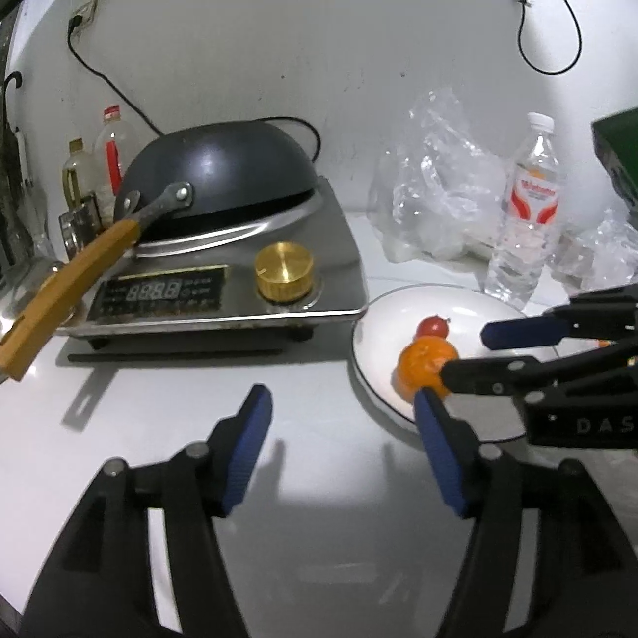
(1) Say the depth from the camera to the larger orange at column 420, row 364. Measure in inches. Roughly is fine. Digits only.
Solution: 7
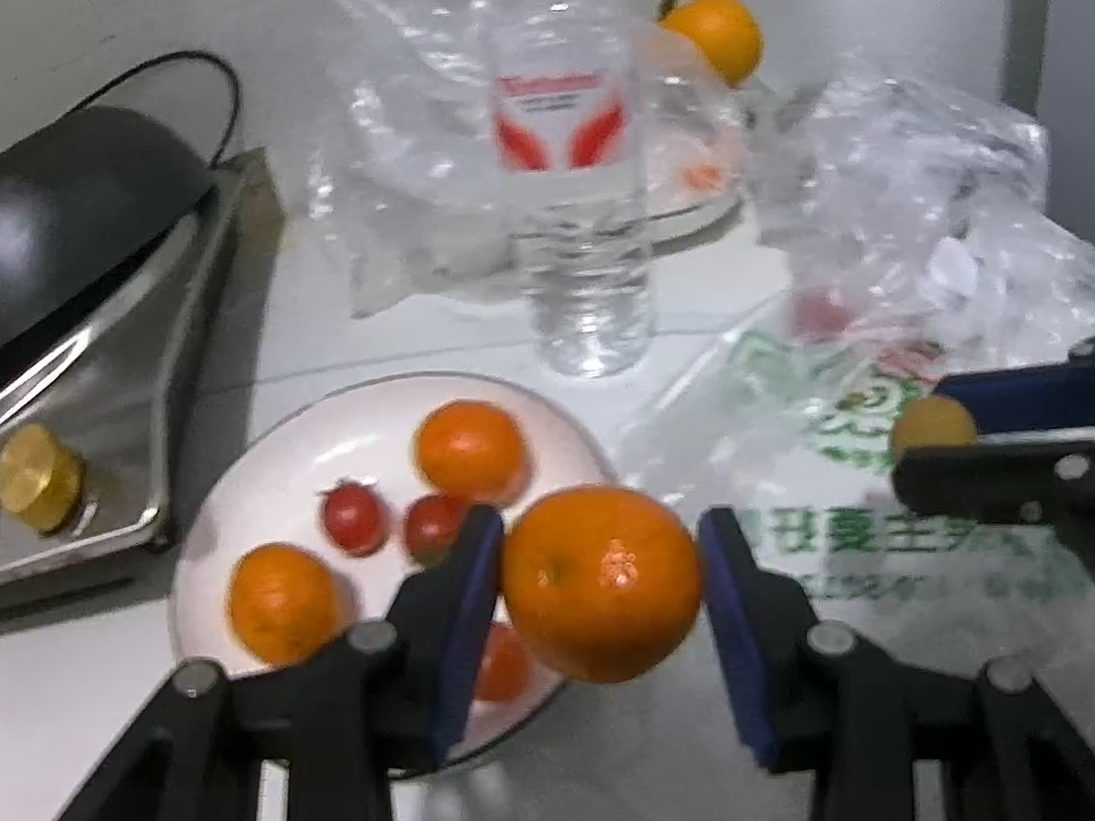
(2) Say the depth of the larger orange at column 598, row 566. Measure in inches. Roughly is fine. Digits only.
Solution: 4
